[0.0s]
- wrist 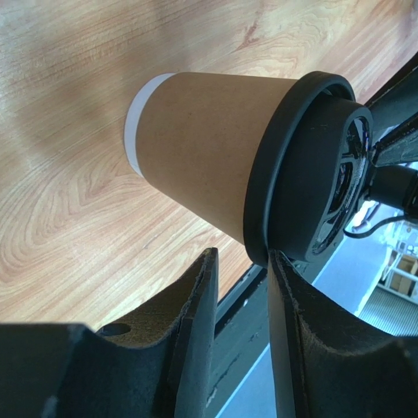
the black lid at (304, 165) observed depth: 13.3 cm
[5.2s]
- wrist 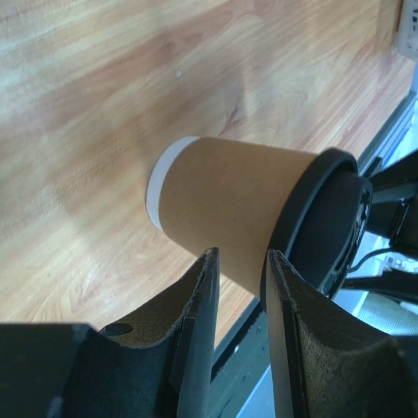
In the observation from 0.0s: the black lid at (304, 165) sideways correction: 2.2 cm right
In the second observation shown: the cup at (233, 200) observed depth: 17.4 cm
